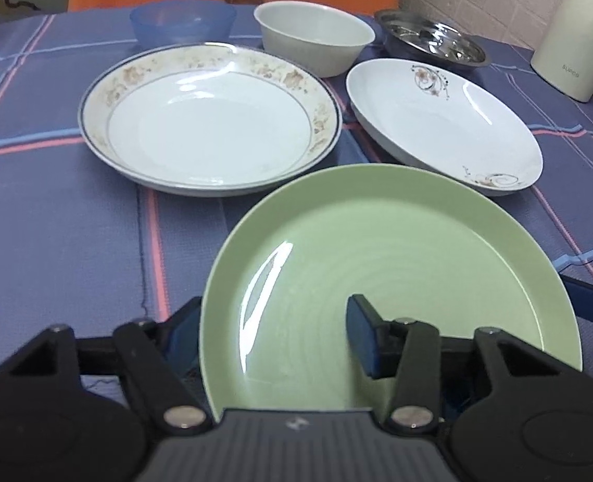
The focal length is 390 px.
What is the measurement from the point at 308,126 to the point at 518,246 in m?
0.16

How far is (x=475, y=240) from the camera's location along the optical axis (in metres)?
0.19

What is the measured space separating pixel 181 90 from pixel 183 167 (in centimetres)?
8.6

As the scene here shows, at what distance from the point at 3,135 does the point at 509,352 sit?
0.32m

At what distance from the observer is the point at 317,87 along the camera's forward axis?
0.27 meters

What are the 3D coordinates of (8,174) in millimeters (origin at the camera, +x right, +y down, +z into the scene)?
(-187, -39, 198)

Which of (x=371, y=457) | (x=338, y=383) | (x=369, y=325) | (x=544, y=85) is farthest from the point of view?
(x=544, y=85)

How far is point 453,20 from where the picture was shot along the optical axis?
849mm

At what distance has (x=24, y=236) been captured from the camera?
6.91 inches

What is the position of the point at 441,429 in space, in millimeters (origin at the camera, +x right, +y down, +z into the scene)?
(26, 35, 61)

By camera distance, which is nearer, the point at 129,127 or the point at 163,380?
the point at 163,380

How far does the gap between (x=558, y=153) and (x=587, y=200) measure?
74 millimetres

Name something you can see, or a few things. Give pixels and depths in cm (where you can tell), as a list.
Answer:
- white bowl [315, 36]
- white plate [444, 123]: 32.1 cm
- blue bowl [182, 19]
- floral-rimmed plate [211, 123]: 25.8 cm
- green plate [392, 258]: 18.2 cm
- steel bowl [432, 37]: 40.0 cm

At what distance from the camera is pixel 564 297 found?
0.16 metres

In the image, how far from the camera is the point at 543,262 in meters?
0.17

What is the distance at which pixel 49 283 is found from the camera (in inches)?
6.44

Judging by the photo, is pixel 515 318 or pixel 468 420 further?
pixel 515 318

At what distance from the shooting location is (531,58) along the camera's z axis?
1.871ft
